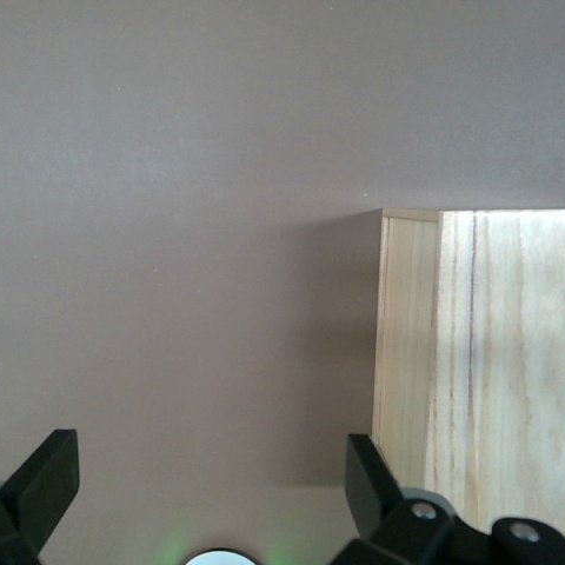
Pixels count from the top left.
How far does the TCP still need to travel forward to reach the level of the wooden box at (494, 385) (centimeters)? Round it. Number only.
26
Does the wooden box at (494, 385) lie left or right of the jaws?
right
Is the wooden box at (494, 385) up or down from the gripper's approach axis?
down
